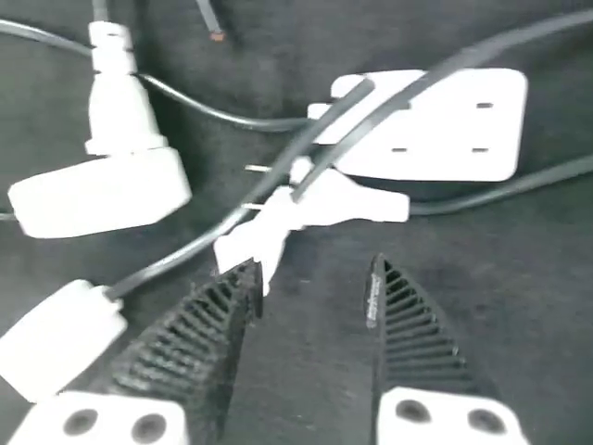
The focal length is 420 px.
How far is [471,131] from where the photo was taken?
113 mm

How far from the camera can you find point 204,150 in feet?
0.486

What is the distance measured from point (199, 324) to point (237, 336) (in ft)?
0.043

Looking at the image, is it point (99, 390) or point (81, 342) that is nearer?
point (99, 390)

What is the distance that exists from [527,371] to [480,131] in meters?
0.093

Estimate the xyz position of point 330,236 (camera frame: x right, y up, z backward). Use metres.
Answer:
(0.014, -0.007, -0.149)

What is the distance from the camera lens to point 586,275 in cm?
13.7

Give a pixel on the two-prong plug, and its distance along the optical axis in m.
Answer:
(357,205), 0.133 m

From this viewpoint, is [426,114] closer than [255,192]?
Yes

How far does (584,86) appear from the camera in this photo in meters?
0.122

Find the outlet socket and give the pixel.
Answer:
[445,130]

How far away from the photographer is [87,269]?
0.172 meters

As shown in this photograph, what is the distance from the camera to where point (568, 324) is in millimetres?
143

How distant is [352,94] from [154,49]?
0.071 metres

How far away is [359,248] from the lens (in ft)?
0.488

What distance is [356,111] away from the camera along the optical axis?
0.398 feet

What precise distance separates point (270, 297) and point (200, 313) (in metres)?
0.060

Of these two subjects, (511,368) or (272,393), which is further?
(272,393)

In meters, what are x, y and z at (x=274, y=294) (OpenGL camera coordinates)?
(-0.006, -0.030, -0.160)
